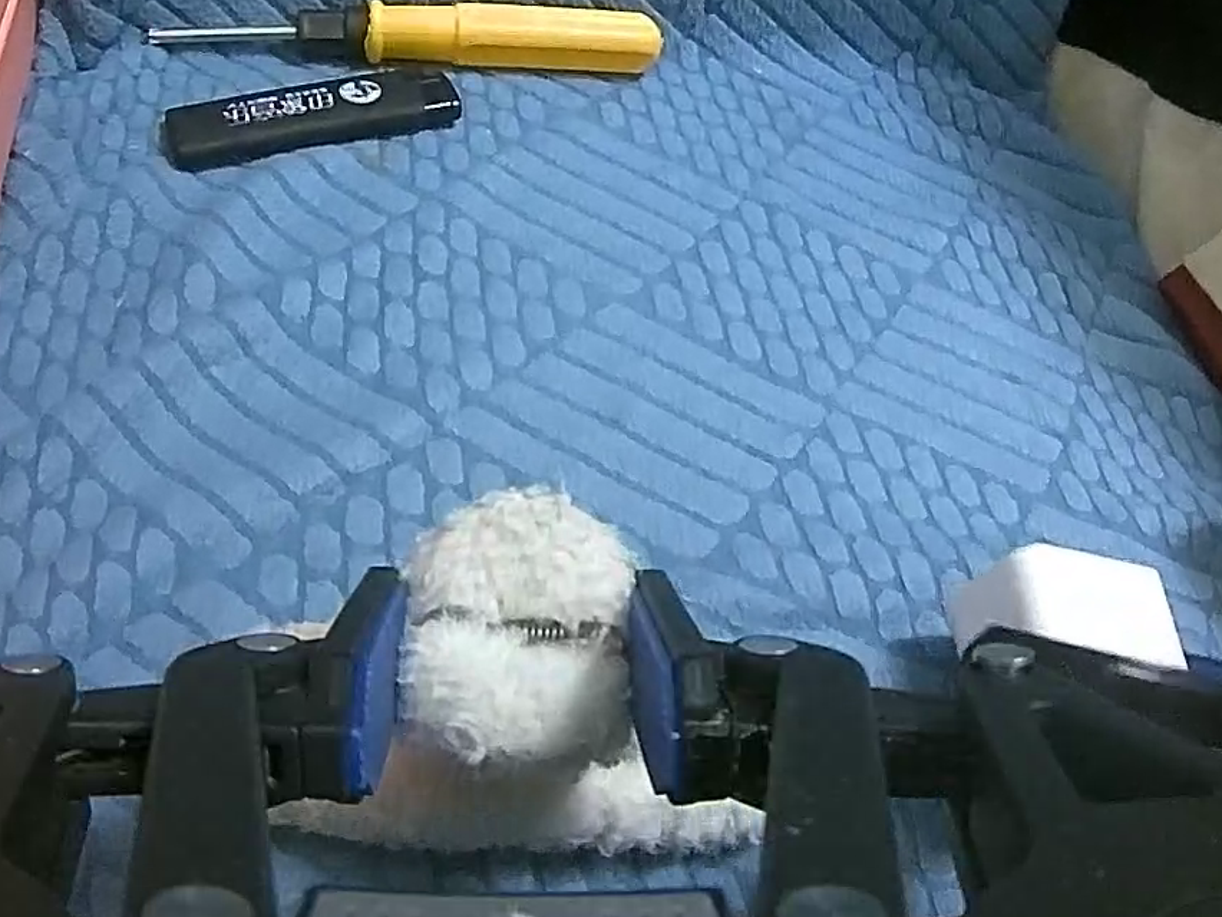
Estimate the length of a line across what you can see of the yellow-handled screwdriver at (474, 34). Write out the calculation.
Actual span ~ 12.9 cm
Edges: (247, 25), (660, 43)
Apparent span = sqrt((660 - 247)**2 + (43 - 25)**2) = 413 px
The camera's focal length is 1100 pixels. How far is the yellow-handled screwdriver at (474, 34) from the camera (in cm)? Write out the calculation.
Distance = focal length * actual span / apparent span = 1100 * 12.9 / 413 = 34.4 cm
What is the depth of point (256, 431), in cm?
23.0
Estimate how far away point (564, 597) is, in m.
0.14
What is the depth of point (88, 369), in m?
0.23
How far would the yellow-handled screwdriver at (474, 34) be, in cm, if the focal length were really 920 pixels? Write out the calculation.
Distance = focal length * actual span / apparent span = 920 * 12.9 / 413 = 28.7 cm
